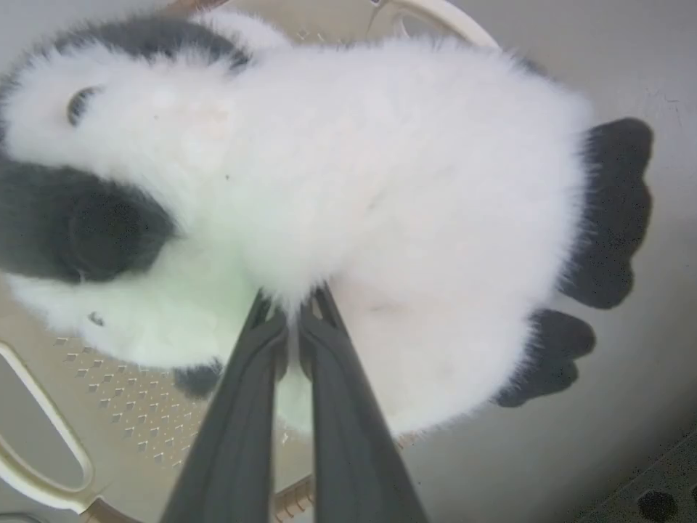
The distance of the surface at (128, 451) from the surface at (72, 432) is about 37 millimeters.
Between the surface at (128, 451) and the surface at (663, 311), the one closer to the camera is the surface at (128, 451).
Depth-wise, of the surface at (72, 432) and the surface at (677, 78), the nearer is the surface at (72, 432).
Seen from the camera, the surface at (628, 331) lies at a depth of 346 millimeters.
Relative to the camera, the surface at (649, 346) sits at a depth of 347 millimeters.
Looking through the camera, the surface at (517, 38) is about 329 millimeters away.
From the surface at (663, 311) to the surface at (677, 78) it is 211 millimeters.
